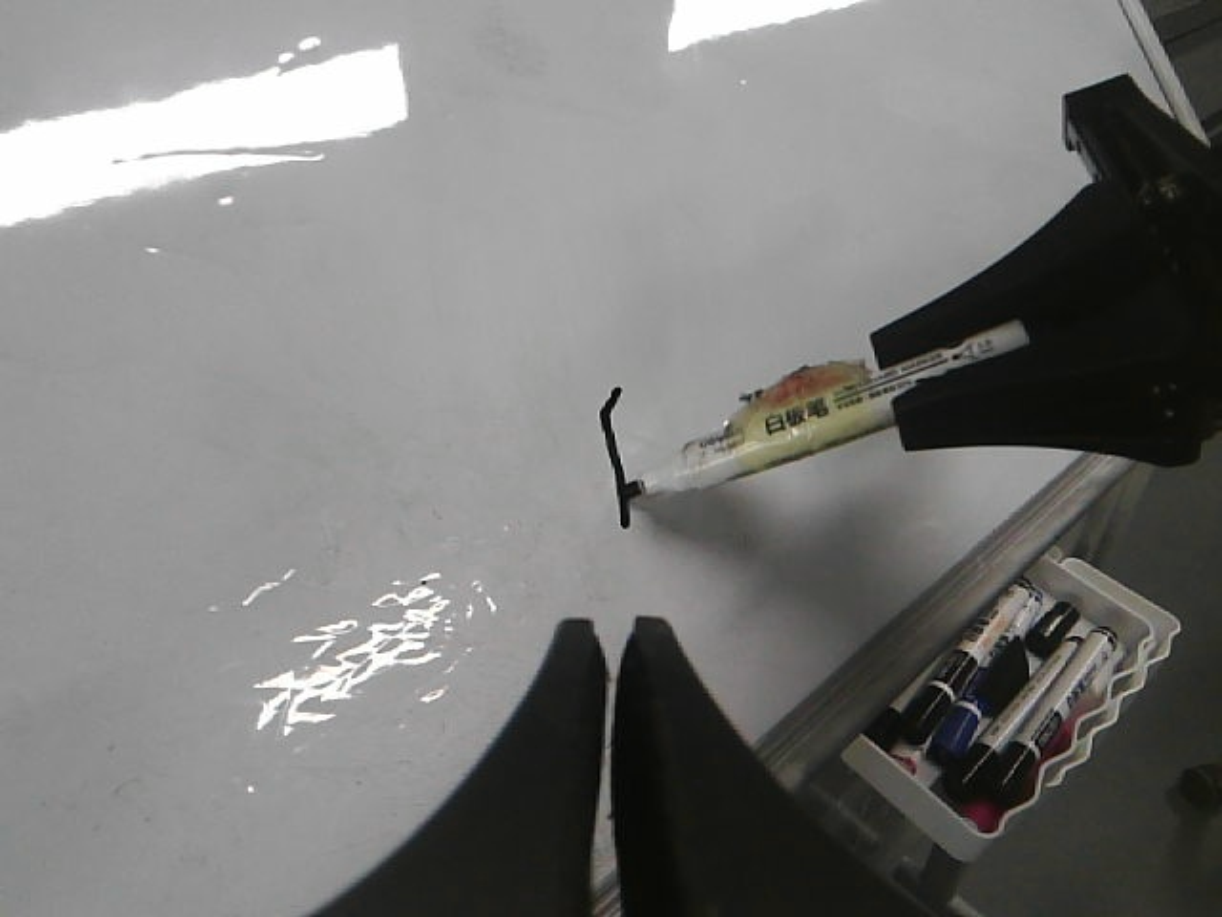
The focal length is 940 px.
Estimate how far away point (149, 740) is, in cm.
19.6
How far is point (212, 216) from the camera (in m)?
0.22
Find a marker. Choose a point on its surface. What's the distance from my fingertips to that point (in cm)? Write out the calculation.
Where the fingertips would meet: pixel (609, 688), depth: about 11.6 cm
Marker: pixel (825, 405), depth: about 25.2 cm
Forward = object depth - fingertip depth = 25.2 - 11.6 = 13.6 cm
Right of the fingertips: about 5.8 cm
Down from the fingertips: about -3.7 cm
Straight-line distance = sqrt(forward^2 + right^2 + down^2) = sqrt(13.6^2 + 5.8^2 + (-3.7)^2) = 15.2 cm
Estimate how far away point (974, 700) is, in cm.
50.7
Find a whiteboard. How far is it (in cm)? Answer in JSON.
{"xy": [316, 352], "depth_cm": 23.2}
